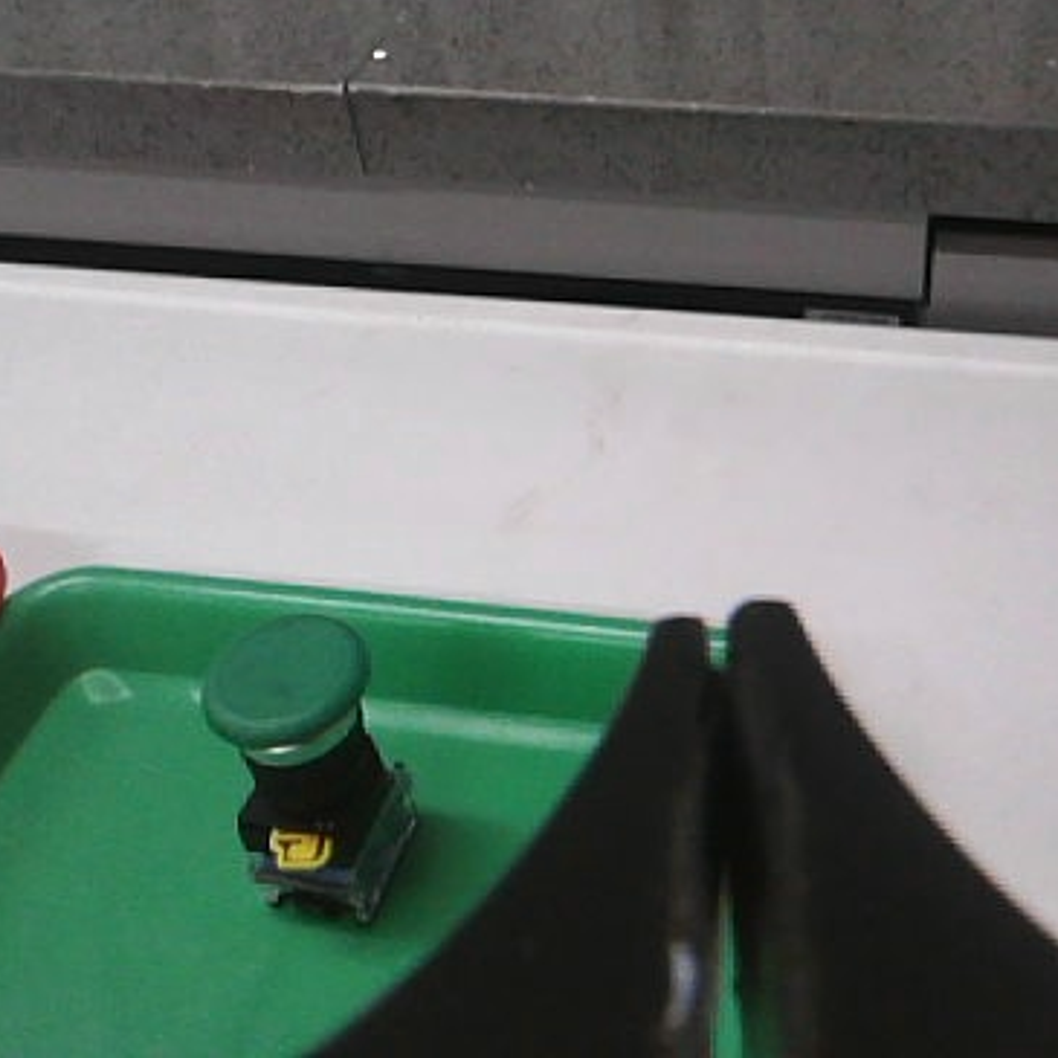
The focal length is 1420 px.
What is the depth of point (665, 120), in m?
0.527
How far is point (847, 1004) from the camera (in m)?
0.063
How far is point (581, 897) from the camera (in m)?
0.074
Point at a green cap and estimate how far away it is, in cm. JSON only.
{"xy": [285, 682], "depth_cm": 33.9}
